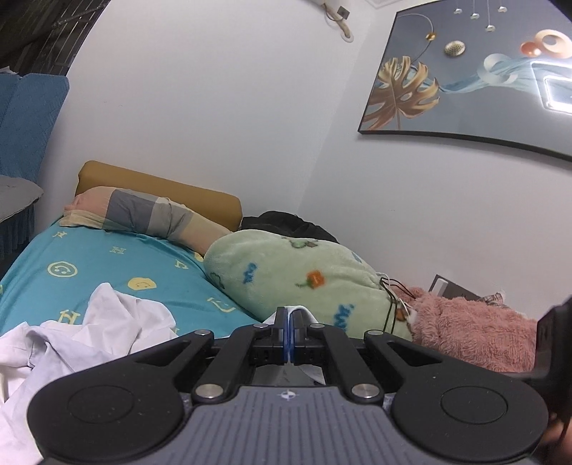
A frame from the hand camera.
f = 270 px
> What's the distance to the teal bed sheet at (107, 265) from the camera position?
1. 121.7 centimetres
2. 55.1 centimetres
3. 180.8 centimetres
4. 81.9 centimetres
2
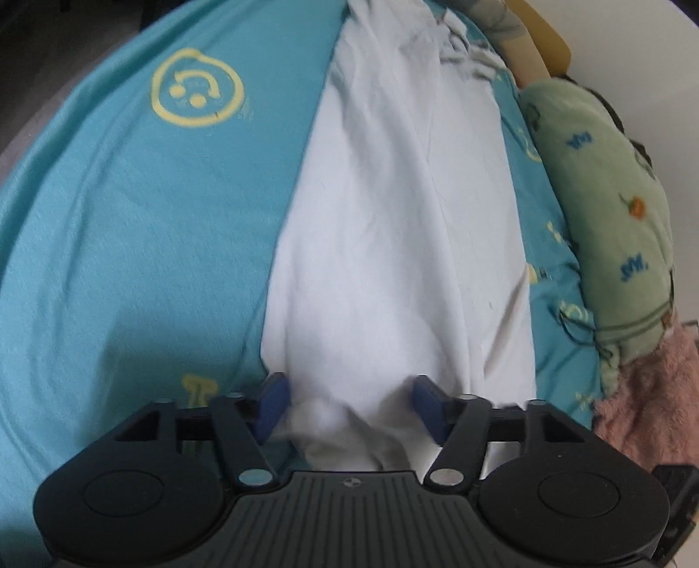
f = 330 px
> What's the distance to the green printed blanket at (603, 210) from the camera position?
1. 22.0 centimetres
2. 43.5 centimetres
2
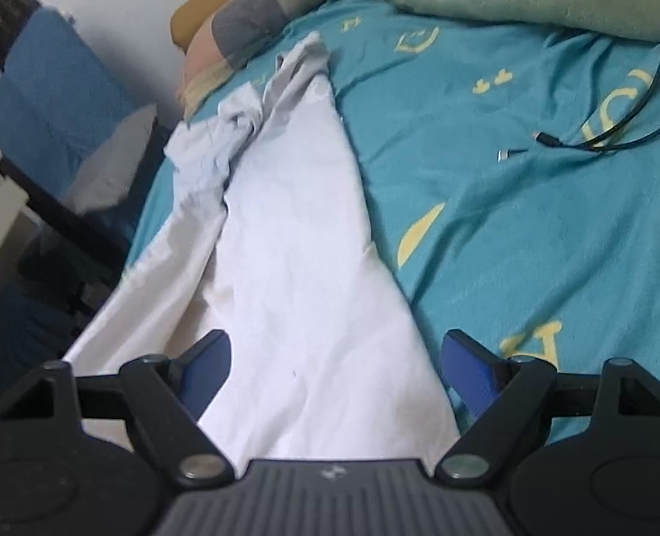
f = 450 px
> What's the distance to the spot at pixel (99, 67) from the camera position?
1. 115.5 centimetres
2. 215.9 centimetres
1
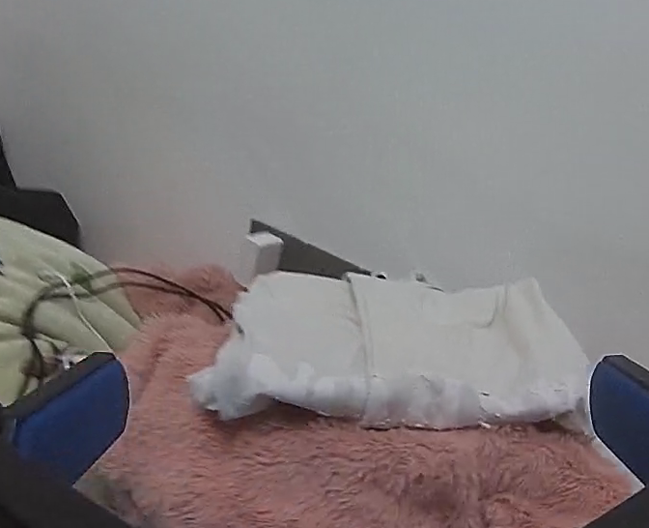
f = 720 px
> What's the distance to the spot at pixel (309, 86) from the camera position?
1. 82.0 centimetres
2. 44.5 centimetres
1
